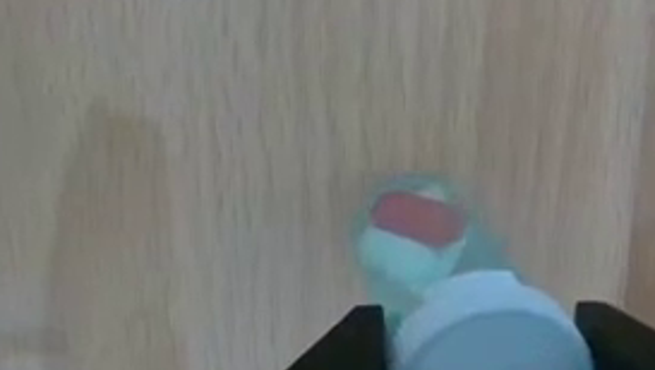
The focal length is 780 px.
Next, the distance between point (x=526, y=133) and the green bottle at (x=476, y=363).
[A] 5 cm
[B] 3 cm
[C] 7 cm
[D] 2 cm
C
how far away is point (x=382, y=106) from the camera in this shot
[A] 15 cm
[B] 21 cm
[C] 29 cm
A
What's the z-distance of the green bottle at (x=476, y=363) from the camera?
[A] 5 cm
[B] 2 cm
[C] 8 cm
[D] 3 cm
C
Is point (x=526, y=133) or point (x=514, y=354) the nearer one?
[A] point (x=526, y=133)
[B] point (x=514, y=354)
B
What's the depth of point (x=488, y=258) in this frame?
[A] 55 cm
[B] 15 cm
[C] 29 cm
B
Tell me how far into the scene point (x=260, y=54) sits, measured from the camera.
[A] 8 cm
[B] 14 cm
[C] 5 cm
B
